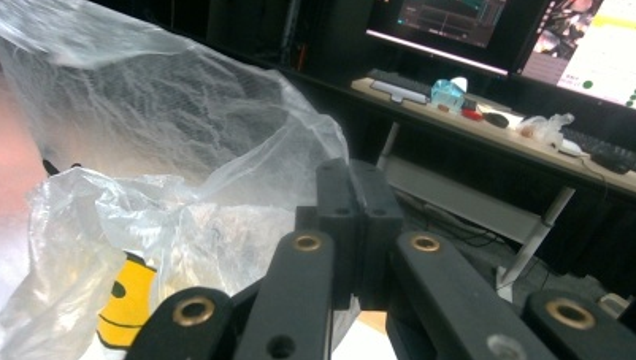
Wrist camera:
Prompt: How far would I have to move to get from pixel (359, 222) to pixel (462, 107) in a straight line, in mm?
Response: 1240

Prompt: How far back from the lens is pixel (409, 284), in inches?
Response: 2.6

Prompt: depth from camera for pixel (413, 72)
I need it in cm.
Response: 157.6

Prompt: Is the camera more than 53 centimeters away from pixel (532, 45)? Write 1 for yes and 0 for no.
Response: 1

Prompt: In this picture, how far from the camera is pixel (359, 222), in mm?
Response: 83

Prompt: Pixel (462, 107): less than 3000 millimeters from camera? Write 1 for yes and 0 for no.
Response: 1

